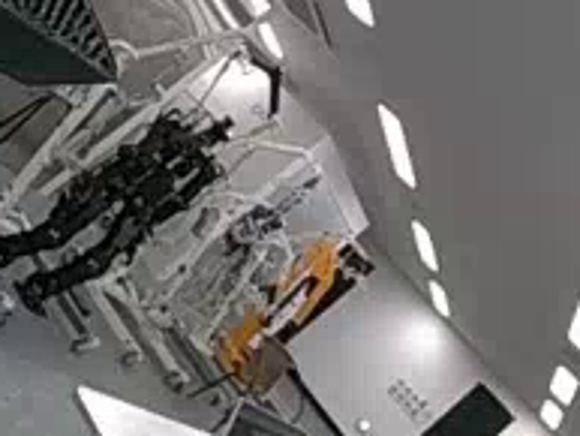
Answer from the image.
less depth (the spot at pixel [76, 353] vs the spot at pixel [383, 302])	the spot at pixel [76, 353]
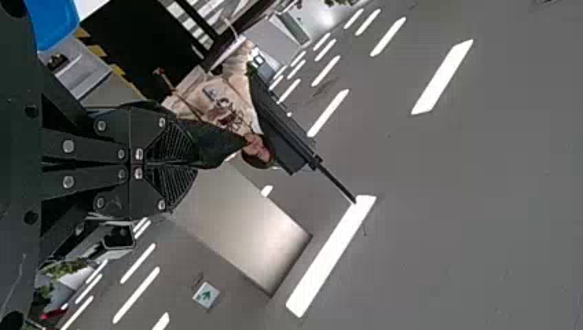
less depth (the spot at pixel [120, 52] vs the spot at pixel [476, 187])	the spot at pixel [120, 52]
